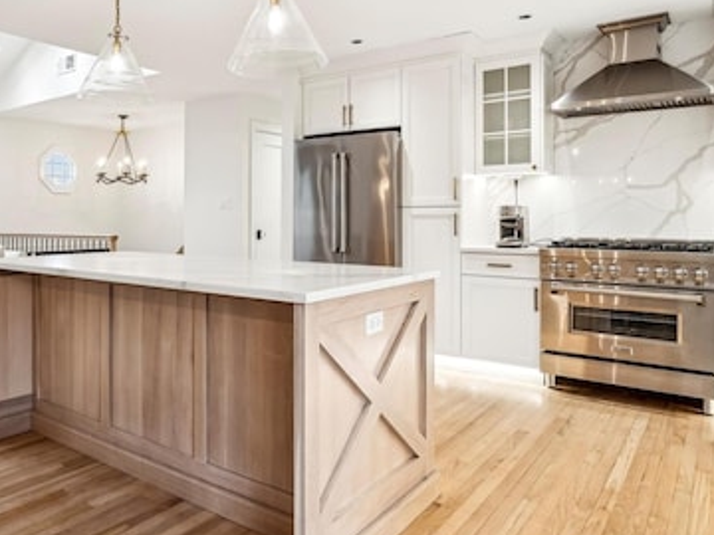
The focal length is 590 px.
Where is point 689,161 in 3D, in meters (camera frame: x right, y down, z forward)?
(2.12, -0.72, 4.28)

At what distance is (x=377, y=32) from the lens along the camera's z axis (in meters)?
4.10

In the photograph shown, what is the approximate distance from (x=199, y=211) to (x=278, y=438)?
188 inches

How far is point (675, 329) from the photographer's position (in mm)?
3903

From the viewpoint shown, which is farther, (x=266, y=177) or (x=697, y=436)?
(x=266, y=177)

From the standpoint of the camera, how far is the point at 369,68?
464 centimetres

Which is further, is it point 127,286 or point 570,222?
point 570,222

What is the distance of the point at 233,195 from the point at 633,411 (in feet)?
13.5

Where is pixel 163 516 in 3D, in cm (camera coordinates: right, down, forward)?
(-74, 94, 222)

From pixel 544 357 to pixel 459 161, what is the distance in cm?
144

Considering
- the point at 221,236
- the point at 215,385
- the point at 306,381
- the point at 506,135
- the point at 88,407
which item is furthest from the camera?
the point at 221,236

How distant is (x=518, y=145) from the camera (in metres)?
4.45

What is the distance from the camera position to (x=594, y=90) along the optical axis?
4130 millimetres

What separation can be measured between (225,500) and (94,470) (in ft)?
2.34

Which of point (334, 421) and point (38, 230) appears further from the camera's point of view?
point (38, 230)

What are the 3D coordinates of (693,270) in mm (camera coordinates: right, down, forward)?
(1882, -4, 3823)

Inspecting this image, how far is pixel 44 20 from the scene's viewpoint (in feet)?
11.5

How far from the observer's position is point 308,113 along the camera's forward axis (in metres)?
4.93

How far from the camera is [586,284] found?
160 inches

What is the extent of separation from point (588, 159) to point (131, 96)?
325 cm

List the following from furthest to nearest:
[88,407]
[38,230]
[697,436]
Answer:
[38,230] → [697,436] → [88,407]

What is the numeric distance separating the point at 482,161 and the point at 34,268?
3.24 m

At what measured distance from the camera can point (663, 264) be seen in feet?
12.7
